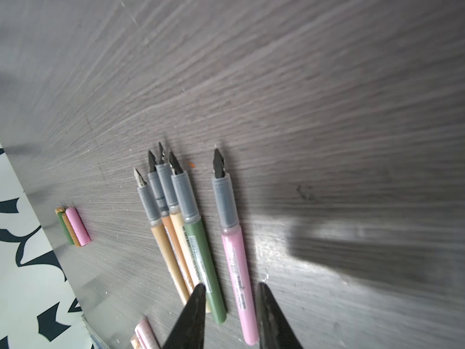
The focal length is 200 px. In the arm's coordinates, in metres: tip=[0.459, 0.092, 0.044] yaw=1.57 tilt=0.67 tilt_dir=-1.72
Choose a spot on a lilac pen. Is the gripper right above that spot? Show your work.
Lilac pen: pixel (232, 236)
Where the gripper would land: (260, 257)
Gap right in the image ≈ -0.013 m
Gap up in the image ≈ 0.014 m
Image right, in the arm's axes = (cos(yaw), sin(yaw)) = (cos(1.57), sin(1.57)) = (0.001, 1.000)
Image up, in the arm's axes = (-sin(yaw), cos(yaw)) = (-1.000, 0.001)
Move = gap right * image right + gap up * image up = -0.013 * (0.001, 1.000) + 0.014 * (-1.000, 0.001) = (-0.014, -0.013) m
Goal = tip + move = (0.459, 0.092) + (-0.014, -0.013) = (0.445, 0.079) m
Distance to move = sqrt((-0.014)^2 + (-0.013)^2) = 0.019 m
Lined up (within 0.02 m)? 0.019 < 0.02, so yes
